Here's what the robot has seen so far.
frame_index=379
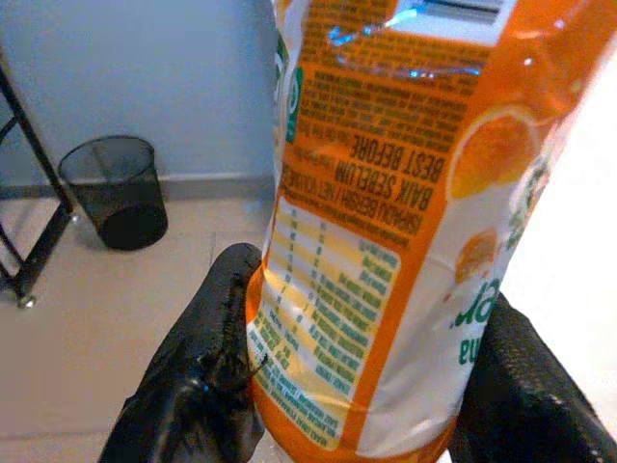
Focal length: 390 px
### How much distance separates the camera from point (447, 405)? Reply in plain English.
2.4 inches from the camera.

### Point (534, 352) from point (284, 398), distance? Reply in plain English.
Looks like 1.6 inches.

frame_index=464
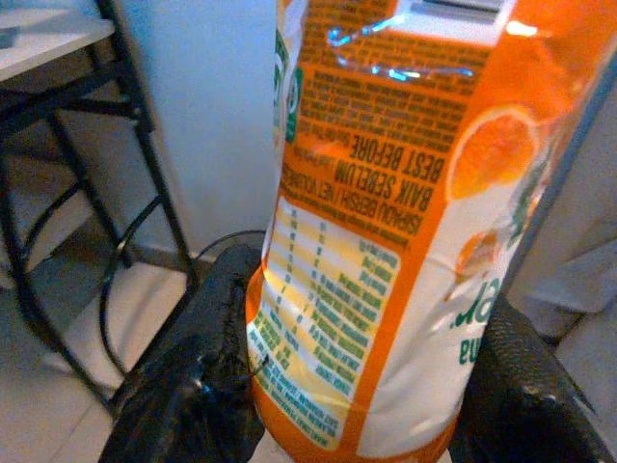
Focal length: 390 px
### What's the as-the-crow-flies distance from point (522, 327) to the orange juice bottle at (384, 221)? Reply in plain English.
The distance is about 1.3 inches.

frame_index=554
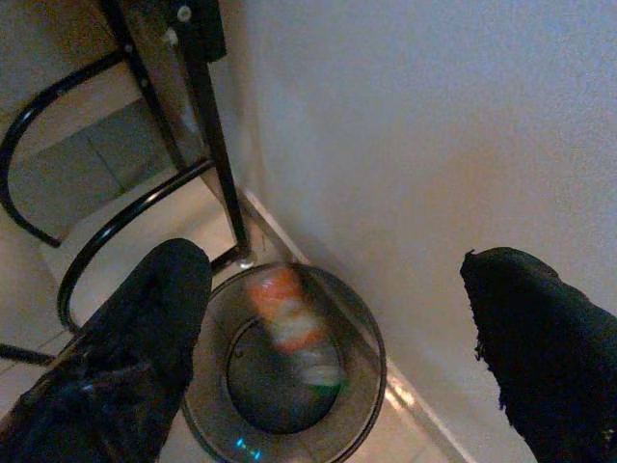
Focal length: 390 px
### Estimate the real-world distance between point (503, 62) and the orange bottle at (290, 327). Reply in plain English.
About 20.5 inches apart.

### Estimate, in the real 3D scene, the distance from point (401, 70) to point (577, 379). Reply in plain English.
Somewhere around 8.5 inches.

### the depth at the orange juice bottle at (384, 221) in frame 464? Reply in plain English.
2.2 inches or so.

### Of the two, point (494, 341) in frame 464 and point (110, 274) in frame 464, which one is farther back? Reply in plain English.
My answer is point (110, 274) in frame 464.

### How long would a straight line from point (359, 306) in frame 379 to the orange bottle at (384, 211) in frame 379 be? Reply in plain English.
Roughly 0.5 inches.

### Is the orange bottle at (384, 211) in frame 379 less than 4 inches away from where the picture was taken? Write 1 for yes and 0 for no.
1

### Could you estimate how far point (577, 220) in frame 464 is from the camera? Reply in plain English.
The depth is 20.4 inches.

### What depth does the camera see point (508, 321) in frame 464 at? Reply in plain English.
The depth is 2.6 inches.

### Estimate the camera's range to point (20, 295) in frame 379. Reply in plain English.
Depth: 40.7 inches.

